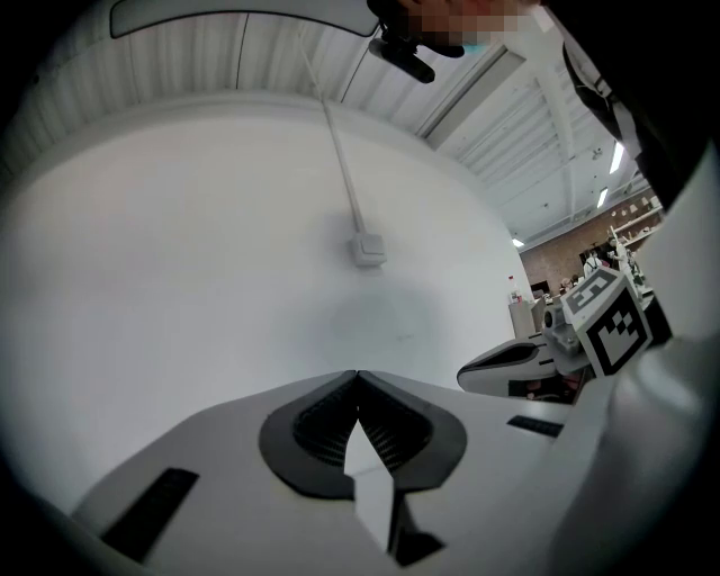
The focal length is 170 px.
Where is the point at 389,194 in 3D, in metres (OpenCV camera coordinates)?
(0.127, -0.385, 0.641)

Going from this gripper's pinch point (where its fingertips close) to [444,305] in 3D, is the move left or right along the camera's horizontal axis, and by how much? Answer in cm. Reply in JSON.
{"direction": "right", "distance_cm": 31.0}

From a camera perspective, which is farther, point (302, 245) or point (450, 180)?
point (450, 180)

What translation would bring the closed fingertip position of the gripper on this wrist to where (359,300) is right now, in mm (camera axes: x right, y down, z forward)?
(-7, -18, 331)

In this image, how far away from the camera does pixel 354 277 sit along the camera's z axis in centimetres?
45.6

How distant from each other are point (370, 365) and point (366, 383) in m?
0.339

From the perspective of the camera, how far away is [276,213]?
411mm

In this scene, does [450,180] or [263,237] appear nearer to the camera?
[263,237]

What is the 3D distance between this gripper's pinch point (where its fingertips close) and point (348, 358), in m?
0.300

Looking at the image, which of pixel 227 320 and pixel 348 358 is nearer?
pixel 227 320

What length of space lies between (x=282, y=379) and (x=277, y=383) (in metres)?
0.014

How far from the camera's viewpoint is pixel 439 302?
57.6 centimetres

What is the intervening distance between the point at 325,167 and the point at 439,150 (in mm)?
1318

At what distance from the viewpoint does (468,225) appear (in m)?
0.916

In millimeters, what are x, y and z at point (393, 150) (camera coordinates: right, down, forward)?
(199, -800, 820)

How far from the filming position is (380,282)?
0.487m

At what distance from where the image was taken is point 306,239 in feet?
1.404

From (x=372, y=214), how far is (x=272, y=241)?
1.123 feet

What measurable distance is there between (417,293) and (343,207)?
1.207ft

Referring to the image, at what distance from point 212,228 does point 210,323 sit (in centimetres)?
23.0

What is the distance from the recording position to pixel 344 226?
0.491m

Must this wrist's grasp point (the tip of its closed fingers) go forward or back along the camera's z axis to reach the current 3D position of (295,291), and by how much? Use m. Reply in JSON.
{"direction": "forward", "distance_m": 0.268}

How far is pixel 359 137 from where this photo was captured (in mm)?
715

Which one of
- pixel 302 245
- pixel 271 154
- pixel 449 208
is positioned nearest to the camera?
pixel 302 245

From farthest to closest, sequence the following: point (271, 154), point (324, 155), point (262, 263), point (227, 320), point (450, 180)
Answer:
point (450, 180)
point (324, 155)
point (271, 154)
point (262, 263)
point (227, 320)

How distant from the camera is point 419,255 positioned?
59.8 cm

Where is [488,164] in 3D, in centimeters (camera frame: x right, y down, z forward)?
(161.7, -153.1, 152.8)
